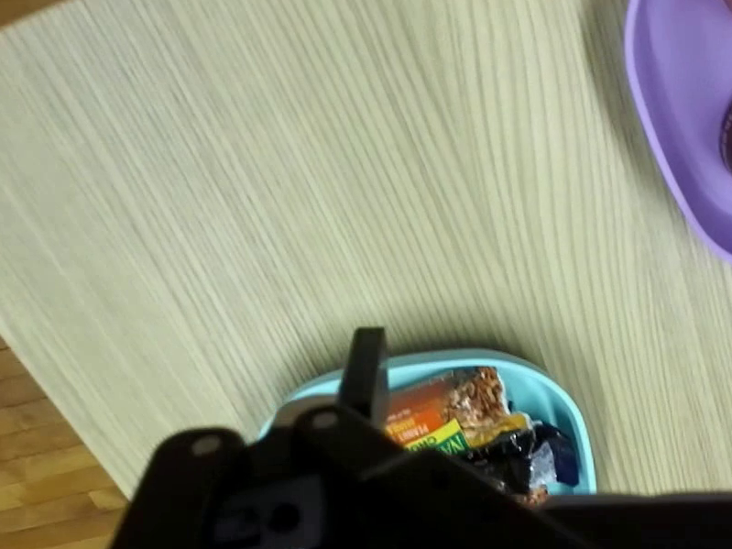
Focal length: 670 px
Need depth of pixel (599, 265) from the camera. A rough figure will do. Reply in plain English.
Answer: The depth is 34 cm.
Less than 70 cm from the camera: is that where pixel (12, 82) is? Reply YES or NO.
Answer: YES
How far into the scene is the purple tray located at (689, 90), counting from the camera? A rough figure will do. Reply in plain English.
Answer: 29 cm from the camera.
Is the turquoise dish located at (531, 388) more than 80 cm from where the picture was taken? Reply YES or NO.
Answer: NO
